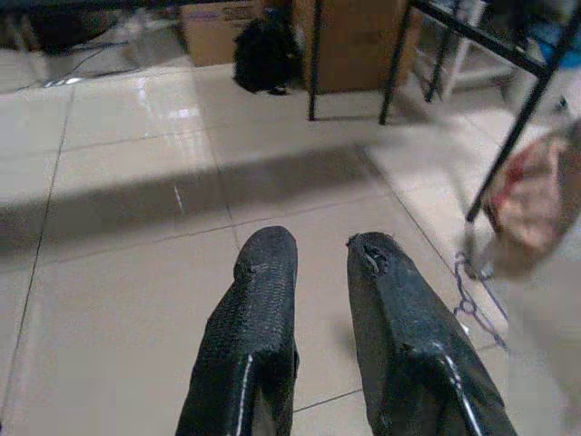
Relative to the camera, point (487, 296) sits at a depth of 93 centimetres.
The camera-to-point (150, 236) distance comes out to 103 centimetres.
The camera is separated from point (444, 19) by 104 centimetres.
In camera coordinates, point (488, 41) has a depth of 91 centimetres.
